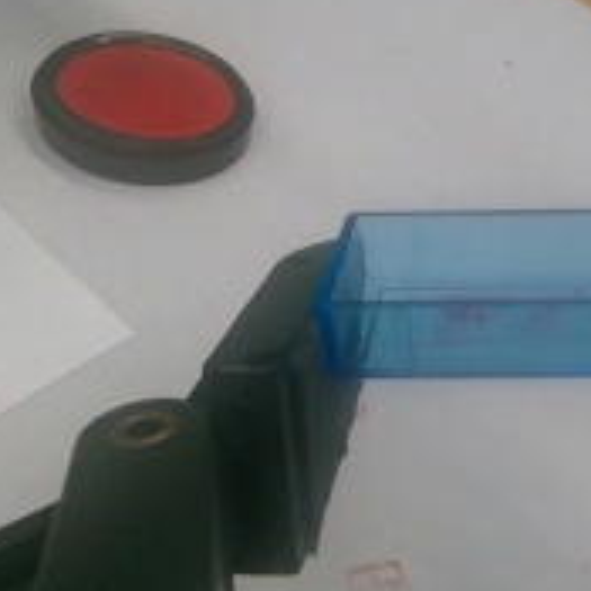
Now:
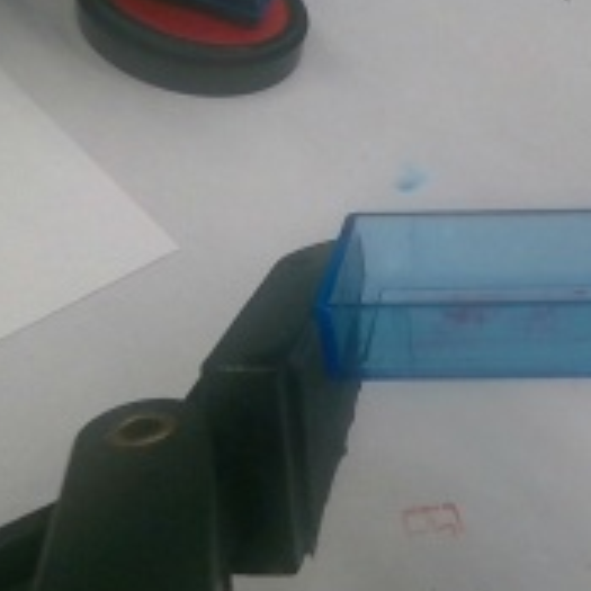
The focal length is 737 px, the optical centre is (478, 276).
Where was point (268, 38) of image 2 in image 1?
[218, 126]
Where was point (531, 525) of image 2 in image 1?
[473, 575]
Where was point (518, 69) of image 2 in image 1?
[461, 135]
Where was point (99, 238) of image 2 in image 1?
[57, 329]
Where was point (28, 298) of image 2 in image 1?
out of view
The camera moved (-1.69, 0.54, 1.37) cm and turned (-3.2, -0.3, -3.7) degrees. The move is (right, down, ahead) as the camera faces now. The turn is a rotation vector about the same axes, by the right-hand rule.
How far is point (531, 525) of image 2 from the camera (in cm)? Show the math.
In image 1: (473, 575)
Lens distortion: small
With the camera's turn undone = (473, 575) rotated by (3.2, 0.3, 3.7) degrees = (459, 527)
Disparity in x = 459 - 531 = -72 px
Pixels from centre = 459 - 478 = -19 px
Depth = (focal length * move right - pixels from centre * move ahead) / disparity = (737 * (-1.69) - (-19) * 1.37) / (-72) = (-1245.53 - (-26.03)) / (-72) = -1219.5 / (-72) = 16.9 cm
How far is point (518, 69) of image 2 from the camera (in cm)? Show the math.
In image 1: (461, 135)
Lens distortion: small
With the camera's turn undone = (461, 135) rotated by (3.2, 0.3, 3.7) degrees = (475, 91)
Disparity in x = 475 - 518 = -43 px
Pixels from centre = 475 - 478 = -3 px
Depth = (focal length * move right - pixels from centre * move ahead) / disparity = (737 * (-1.69) - (-3) * 1.37) / (-43) = (-1245.53 - (-4.11)) / (-43) = -1241.42 / (-43) = 28.9 cm
